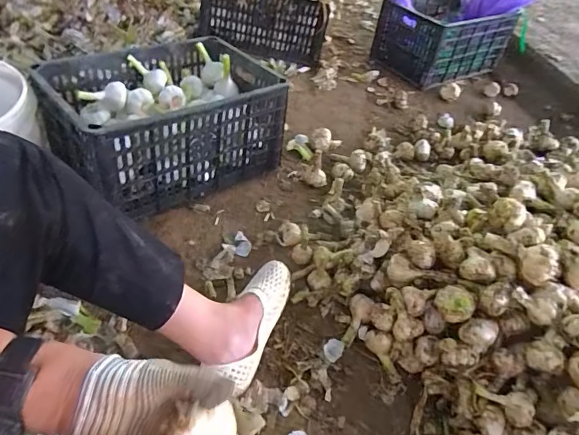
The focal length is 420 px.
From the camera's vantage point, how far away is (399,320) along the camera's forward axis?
675mm

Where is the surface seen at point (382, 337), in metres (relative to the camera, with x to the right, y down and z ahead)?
(0.154, 0.199, 0.698)

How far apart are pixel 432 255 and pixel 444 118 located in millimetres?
765

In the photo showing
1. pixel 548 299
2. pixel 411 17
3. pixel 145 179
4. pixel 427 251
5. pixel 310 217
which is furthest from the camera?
pixel 411 17

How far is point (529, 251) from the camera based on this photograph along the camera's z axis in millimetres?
647

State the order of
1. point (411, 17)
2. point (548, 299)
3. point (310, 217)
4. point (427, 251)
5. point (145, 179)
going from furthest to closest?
1. point (411, 17)
2. point (310, 217)
3. point (145, 179)
4. point (427, 251)
5. point (548, 299)

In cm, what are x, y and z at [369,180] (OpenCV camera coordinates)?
(19.3, -8.9, 101.5)

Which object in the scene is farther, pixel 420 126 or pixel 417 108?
pixel 417 108

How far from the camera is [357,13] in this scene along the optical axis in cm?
193.9

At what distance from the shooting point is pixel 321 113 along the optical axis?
1370 millimetres

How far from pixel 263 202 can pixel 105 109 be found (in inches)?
14.75

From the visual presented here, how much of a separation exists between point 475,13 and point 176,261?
1492mm

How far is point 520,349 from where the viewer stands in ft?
2.054

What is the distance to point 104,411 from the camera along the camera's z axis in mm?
311

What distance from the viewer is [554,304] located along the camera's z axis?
0.614 metres

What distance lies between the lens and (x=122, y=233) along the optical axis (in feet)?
1.771

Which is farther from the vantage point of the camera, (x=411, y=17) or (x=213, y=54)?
(x=411, y=17)

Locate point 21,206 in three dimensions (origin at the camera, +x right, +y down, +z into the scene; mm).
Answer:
(-276, -11, 434)

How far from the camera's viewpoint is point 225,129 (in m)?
0.857

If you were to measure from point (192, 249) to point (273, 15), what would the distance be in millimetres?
915

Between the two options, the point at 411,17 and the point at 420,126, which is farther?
the point at 411,17

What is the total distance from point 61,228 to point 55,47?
101.8cm

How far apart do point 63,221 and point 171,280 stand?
16.4cm
